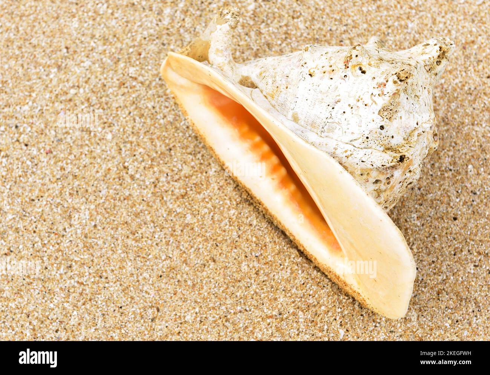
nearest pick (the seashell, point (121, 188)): the seashell
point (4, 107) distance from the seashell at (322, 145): 14.8cm
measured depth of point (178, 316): 25.0cm
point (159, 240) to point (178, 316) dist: 3.4cm
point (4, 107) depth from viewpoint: 26.1cm
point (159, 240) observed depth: 25.3cm
